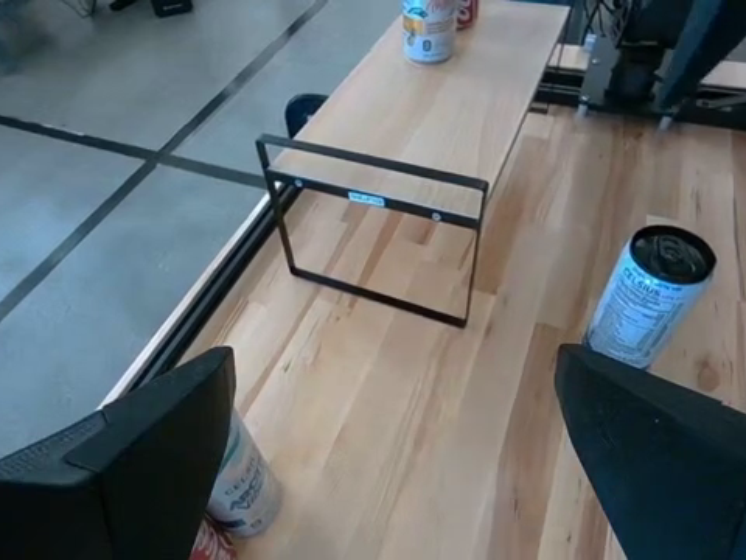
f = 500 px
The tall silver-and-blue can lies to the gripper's right.
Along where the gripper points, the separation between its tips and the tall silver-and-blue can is 22.5 centimeters.
